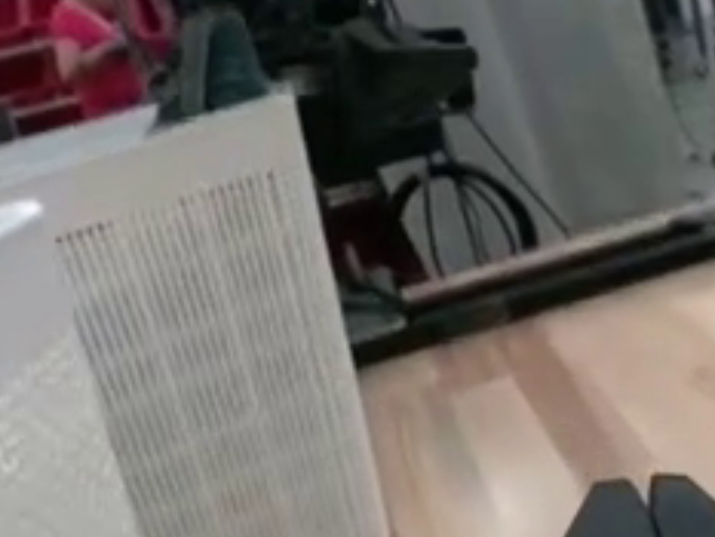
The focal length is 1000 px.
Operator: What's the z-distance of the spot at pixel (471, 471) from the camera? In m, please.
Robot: about 0.539 m
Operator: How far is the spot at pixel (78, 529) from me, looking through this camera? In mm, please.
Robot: about 231 mm
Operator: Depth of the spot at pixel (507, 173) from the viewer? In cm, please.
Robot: about 253.3 cm
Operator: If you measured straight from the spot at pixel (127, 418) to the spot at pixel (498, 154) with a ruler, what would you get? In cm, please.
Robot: about 218.5 cm
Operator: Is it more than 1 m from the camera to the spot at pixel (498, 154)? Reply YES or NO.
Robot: YES
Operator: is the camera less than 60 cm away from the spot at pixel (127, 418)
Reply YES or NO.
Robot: YES
